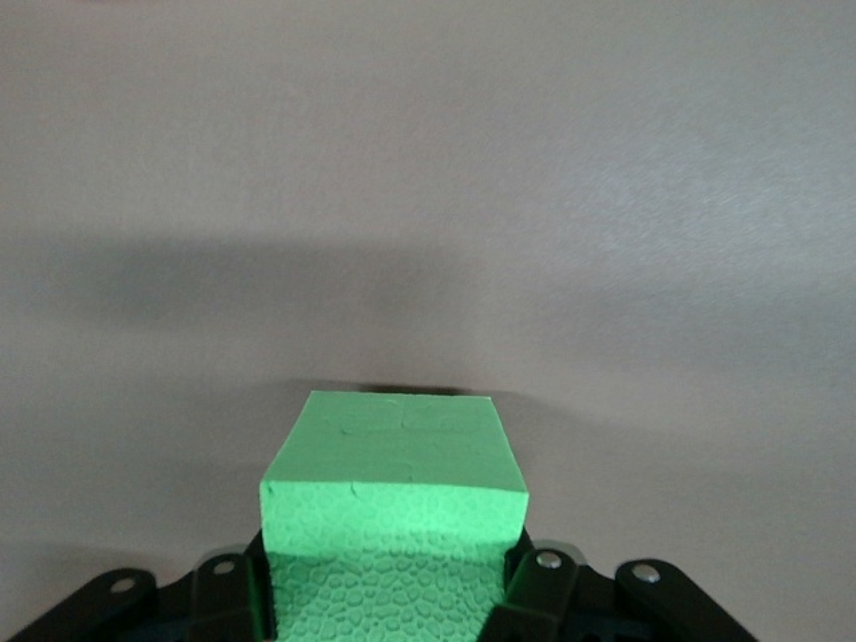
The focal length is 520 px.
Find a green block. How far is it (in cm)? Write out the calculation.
Position in the image: (396, 498)
Edges: (262, 516), (523, 516)
Span in pixels = 523 - 262 = 261 px
True span ~ 5.8 cm
Depth = focal length * true span / span in pixels = 520 * 5.8 / 261 = 11.6 cm
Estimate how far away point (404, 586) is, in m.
0.12
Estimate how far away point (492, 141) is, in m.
0.18
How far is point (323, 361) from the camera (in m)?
0.19
